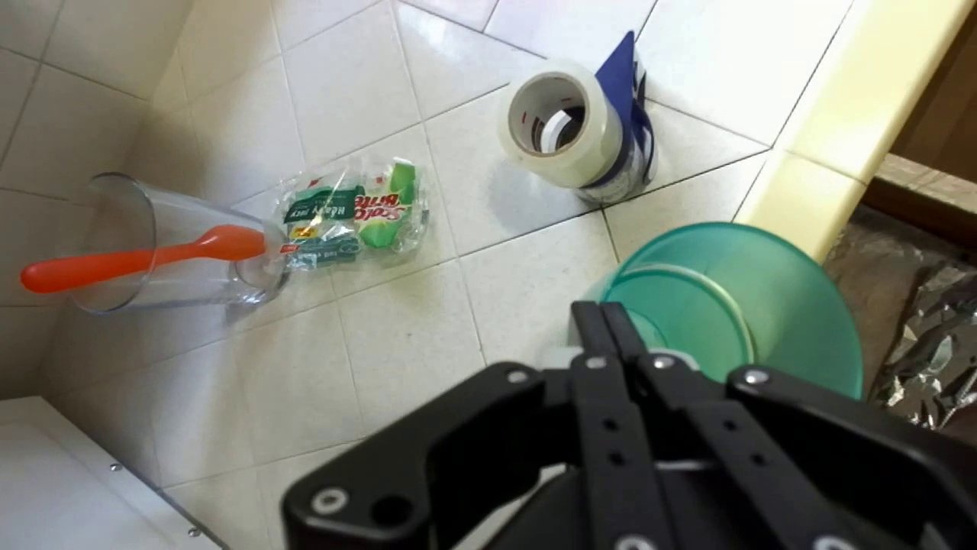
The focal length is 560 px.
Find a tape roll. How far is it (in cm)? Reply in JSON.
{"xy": [547, 119], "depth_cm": 31.9}
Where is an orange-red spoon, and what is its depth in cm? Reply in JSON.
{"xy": [232, 243], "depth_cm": 41.2}
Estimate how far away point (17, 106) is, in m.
0.442
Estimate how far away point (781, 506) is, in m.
0.076
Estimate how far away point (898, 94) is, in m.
0.315
